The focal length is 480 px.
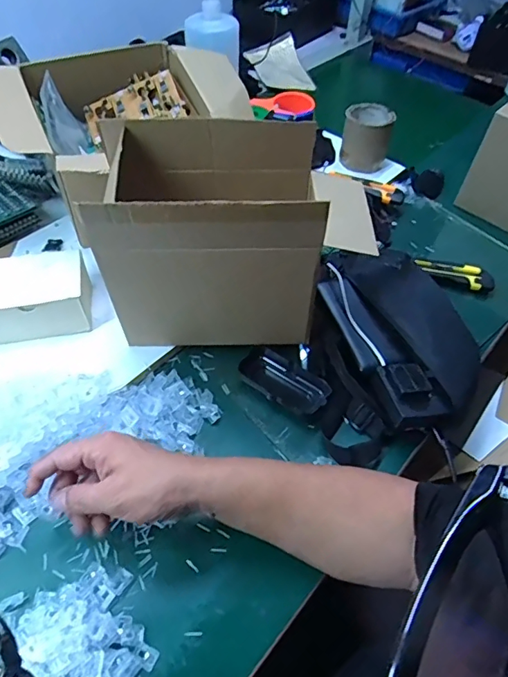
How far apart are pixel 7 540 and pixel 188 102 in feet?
1.939

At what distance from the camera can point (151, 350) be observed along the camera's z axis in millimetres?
596

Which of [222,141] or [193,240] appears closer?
[193,240]

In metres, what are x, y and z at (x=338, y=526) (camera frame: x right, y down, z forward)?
(0.075, 0.166, 0.426)

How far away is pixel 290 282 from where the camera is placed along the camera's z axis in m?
0.506

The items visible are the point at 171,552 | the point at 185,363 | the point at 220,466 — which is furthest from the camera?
the point at 185,363

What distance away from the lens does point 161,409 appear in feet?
1.775

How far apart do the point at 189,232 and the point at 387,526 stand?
0.319 metres

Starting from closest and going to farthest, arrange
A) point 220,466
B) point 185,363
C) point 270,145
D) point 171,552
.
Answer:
point 220,466
point 171,552
point 270,145
point 185,363

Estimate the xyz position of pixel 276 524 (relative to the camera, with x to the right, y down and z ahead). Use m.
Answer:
(0.020, 0.164, 0.427)

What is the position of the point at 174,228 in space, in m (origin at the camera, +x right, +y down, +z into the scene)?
(-0.073, -0.101, 0.444)

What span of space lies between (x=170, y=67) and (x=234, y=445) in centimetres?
54.1

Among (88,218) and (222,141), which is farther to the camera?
(222,141)

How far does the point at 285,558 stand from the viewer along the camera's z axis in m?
0.463

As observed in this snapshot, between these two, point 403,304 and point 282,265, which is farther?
point 403,304

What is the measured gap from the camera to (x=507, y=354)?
0.739 metres

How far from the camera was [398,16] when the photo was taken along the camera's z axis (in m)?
1.254

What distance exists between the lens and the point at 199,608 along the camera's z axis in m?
0.441

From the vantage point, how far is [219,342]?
1.944 ft

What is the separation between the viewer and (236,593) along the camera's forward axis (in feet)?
1.470

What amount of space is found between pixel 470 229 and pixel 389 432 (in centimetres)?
43.0

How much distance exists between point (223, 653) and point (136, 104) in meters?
0.673

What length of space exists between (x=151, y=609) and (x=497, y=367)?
58.4 centimetres
